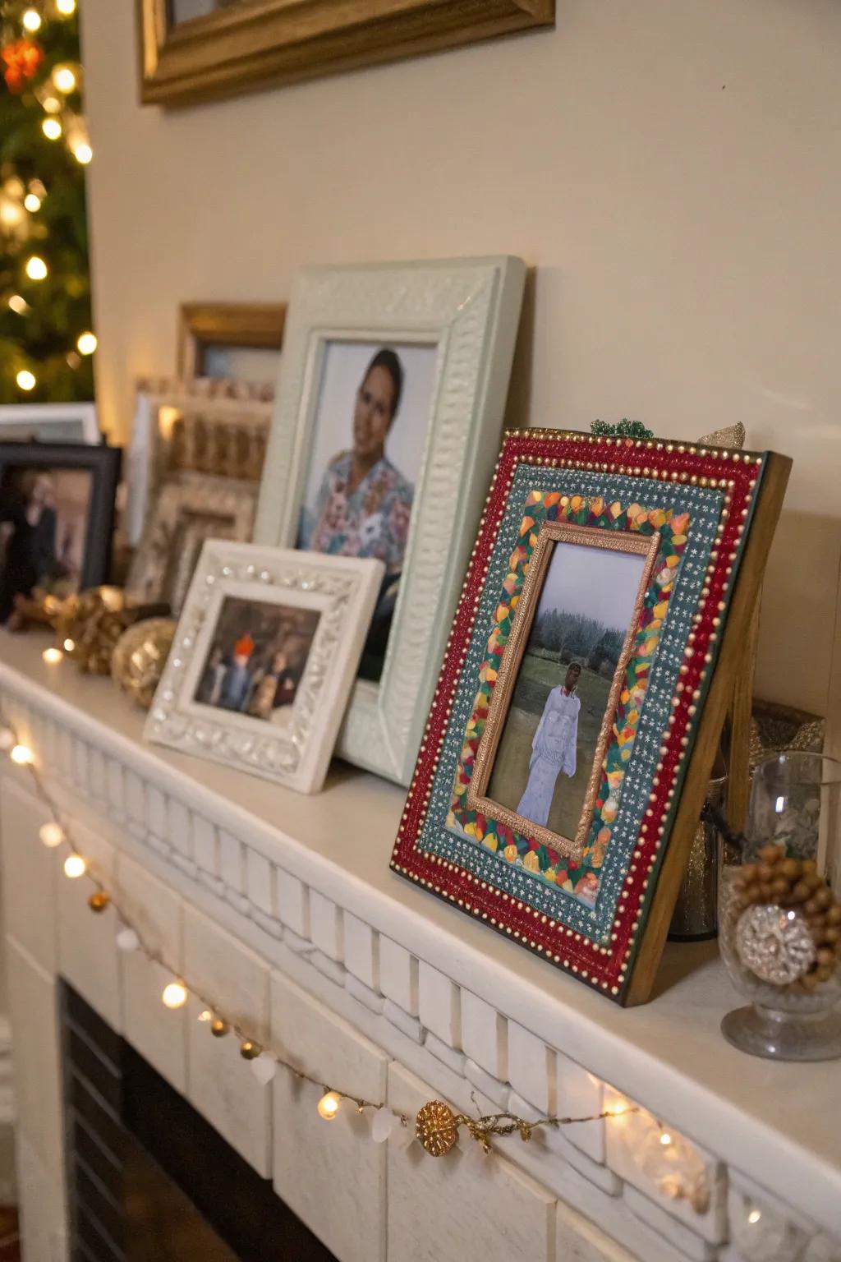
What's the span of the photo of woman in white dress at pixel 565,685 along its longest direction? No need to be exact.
Roughly 0.14 meters.

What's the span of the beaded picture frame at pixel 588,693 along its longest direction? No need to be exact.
Roughly 0.24 meters.

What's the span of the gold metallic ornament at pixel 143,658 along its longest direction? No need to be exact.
Roughly 0.05 meters.

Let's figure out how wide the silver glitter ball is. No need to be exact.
Roughly 0.04 meters.

